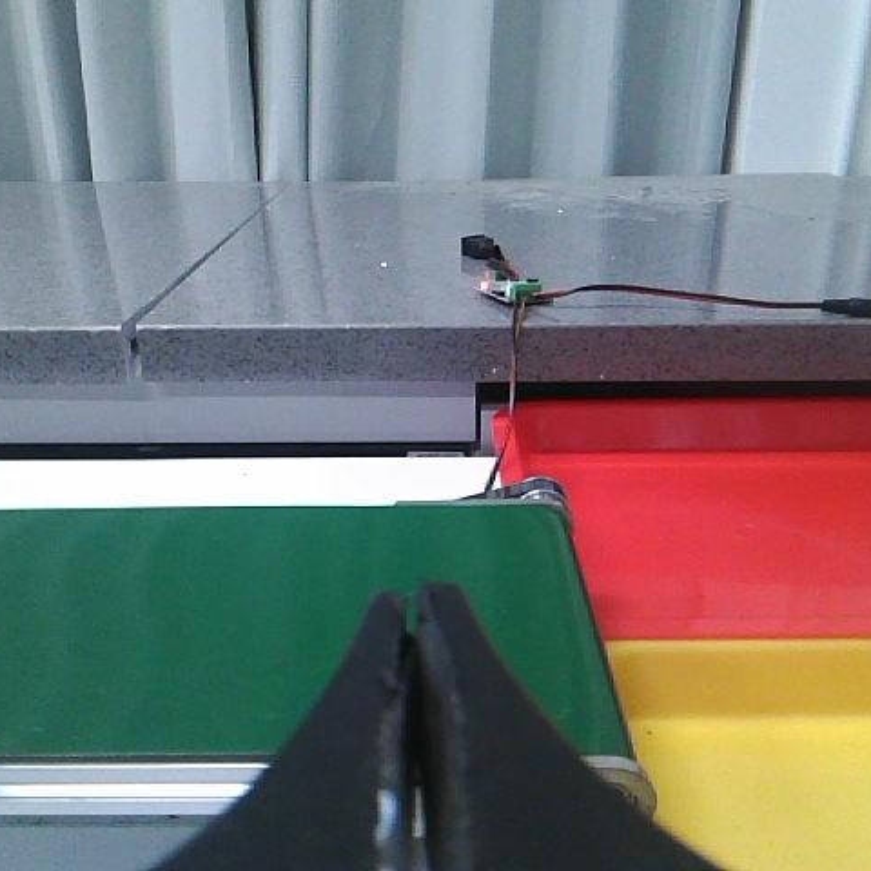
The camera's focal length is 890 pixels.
Q: From the fingertips, how far forward (along the gripper axis) is the red tray at x=735, y=518, in millimeters? Just the number.
A: 369
Q: Find the gripper displacement, left-right and up-down in the camera view, that aligns it with the yellow tray at x=793, y=753. Report lengths in millimeters.
A: right: 146 / down: 175
Q: Should the TCP slide left or right to align with the red tray at x=735, y=518?
A: right
Q: How far must the jaws travel forward to reach the level of the yellow tray at x=793, y=753, in millimeters? Just the number.
A: 185
